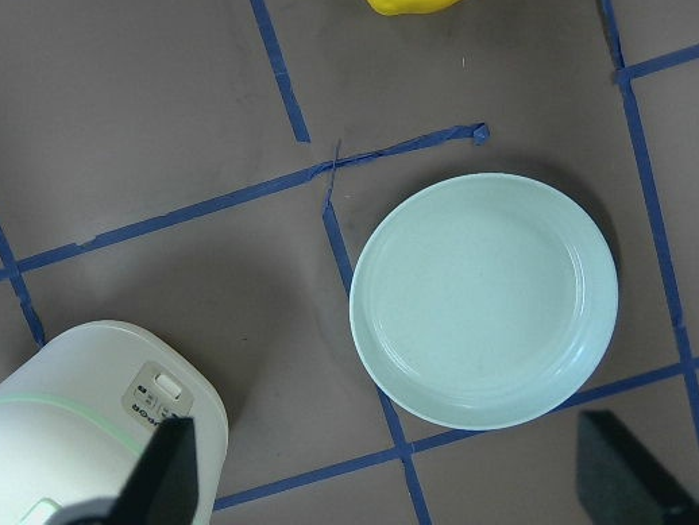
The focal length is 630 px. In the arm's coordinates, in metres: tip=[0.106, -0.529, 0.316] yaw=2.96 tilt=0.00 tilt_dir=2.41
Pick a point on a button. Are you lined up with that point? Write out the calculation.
Button: pixel (169, 386)
Going straight down, the gripper lands at: (352, 232)
Offset right in the image ≈ -0.121 m
Offset up in the image ≈ -0.086 m
Image right, in the arm's axes = (cos(yaw), sin(yaw)) = (cos(2.96), sin(2.96)) = (-0.984, 0.181)
Image up, in the arm's axes = (-sin(yaw), cos(yaw)) = (-0.181, -0.984)
Move = offset right × image right + offset up × image up = -0.121 × (-0.984, 0.181) + (-0.086) × (-0.181, -0.984) = (0.135, 0.063) m
Goal = tip + move = (0.106, -0.529) + (0.135, 0.063) = (0.241, -0.466) m
Distance to move = √(0.135² + 0.063²) = 0.149 m
Lined up (within 0.02 m)? 0.149 ≥ 0.02, so no
